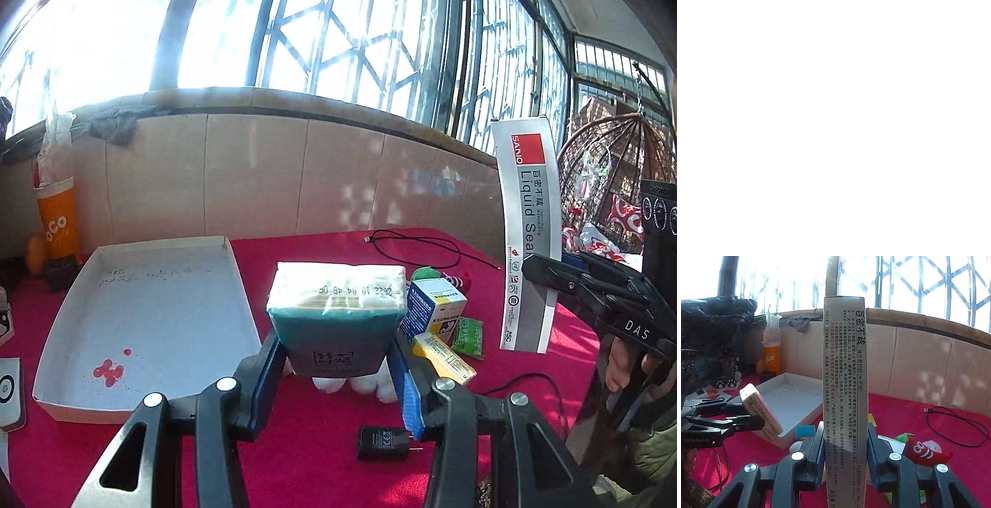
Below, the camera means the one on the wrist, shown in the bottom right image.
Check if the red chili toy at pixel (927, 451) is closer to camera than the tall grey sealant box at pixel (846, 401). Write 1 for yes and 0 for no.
0
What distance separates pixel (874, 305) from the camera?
63.8 centimetres.
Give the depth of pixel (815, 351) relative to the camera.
62.8 centimetres.
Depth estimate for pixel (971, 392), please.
41.9 centimetres.
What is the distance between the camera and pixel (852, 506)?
8.7 centimetres.
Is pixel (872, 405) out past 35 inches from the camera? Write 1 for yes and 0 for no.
0
